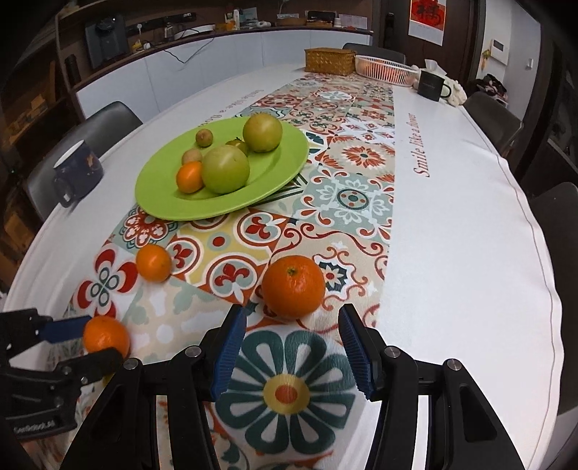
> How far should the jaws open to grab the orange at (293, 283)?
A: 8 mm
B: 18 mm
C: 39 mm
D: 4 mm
C: 39 mm
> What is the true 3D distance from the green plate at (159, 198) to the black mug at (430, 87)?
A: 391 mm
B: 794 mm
B: 794 mm
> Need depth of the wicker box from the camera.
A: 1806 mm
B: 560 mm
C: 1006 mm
B: 560 mm
